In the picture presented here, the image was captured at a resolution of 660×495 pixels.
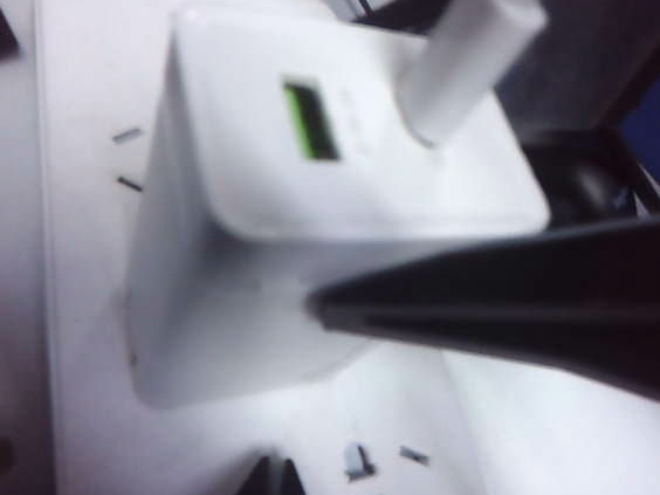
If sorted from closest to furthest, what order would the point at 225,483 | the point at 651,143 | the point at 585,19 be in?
the point at 585,19
the point at 225,483
the point at 651,143

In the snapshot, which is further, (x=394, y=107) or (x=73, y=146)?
(x=73, y=146)

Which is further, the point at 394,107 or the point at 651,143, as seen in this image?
the point at 651,143

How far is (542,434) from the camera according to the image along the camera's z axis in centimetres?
18.0

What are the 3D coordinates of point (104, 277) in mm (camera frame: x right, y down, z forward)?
(-52, 7, 122)

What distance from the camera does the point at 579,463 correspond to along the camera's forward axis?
182 millimetres

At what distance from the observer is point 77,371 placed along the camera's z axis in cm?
11.1

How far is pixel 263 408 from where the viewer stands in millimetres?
119

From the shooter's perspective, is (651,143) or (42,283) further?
(651,143)

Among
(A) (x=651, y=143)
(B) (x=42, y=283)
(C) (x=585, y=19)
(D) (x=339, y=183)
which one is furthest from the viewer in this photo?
(A) (x=651, y=143)

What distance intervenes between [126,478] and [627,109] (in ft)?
0.415

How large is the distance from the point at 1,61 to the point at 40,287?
7.1cm

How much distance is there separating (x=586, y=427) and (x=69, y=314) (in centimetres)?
17.4

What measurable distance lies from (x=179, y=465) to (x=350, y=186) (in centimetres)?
8.2

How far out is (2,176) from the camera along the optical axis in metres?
0.140

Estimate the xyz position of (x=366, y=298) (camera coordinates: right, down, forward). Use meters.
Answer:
(0.004, 0.006, 0.063)

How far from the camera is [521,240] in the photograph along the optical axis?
0.192 feet

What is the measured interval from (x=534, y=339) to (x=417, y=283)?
0.015 m

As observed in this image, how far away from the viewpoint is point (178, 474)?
0.109 meters

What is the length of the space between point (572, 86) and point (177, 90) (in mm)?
77

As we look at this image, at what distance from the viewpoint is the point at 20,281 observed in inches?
5.13

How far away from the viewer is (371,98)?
0.060m

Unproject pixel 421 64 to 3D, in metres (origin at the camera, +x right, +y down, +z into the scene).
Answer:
(0.010, -0.020, 0.059)
